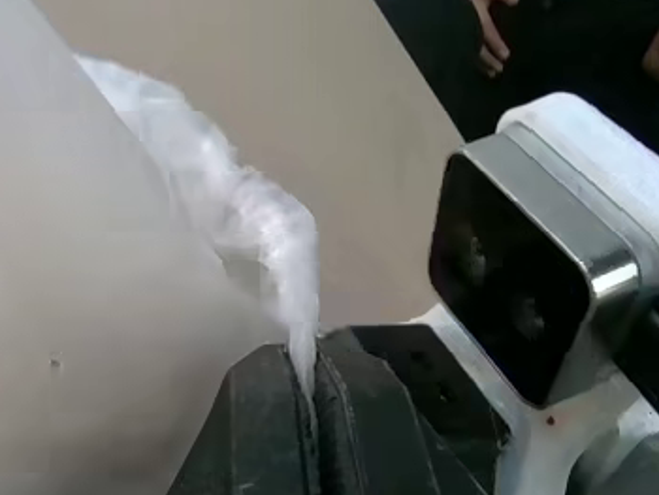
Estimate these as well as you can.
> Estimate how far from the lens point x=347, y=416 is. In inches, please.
3.0 in
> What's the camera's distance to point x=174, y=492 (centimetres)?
6.7 cm
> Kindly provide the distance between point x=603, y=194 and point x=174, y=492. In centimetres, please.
8.5 cm
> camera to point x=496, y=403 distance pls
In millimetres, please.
148 mm
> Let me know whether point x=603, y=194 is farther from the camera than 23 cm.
nope
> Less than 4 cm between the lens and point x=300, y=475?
nope
